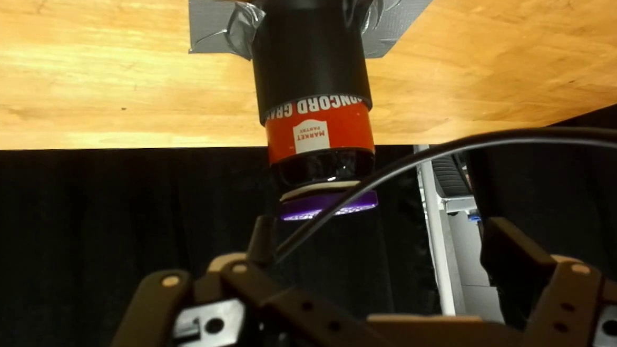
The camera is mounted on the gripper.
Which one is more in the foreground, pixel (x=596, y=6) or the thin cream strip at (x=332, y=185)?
the thin cream strip at (x=332, y=185)
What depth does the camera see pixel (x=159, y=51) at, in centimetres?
28.6 cm
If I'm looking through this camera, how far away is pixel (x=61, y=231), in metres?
0.690 m
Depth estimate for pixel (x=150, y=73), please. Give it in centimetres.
31.6 cm
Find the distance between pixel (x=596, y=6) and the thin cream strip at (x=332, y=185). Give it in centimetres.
26.1 cm
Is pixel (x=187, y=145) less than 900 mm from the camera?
yes
